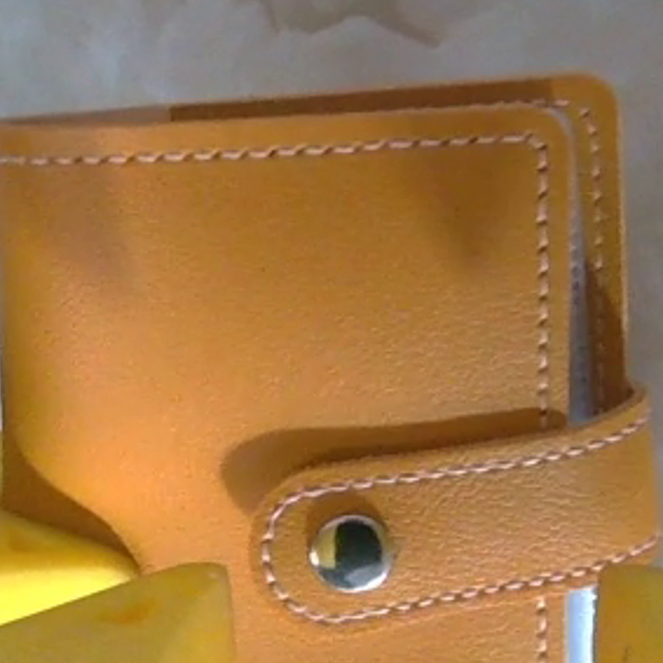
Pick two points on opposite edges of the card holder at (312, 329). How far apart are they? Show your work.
Physical span ≈ 8.1 cm
Edges: (6, 486), (649, 437)
Apparent span = √((649 - 6)² + (486 - 437)²) = 645 px
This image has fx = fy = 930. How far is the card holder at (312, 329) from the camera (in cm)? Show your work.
Distance = focal length × physical span / apparent span = 930 × 8.1 / 645 = 11.7 cm
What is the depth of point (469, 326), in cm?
10.6
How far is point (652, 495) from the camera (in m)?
0.115
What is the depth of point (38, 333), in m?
0.109
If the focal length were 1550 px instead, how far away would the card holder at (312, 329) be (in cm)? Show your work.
Distance = focal length × physical span / apparent span = 1550 × 8.1 / 645 = 19.5 cm
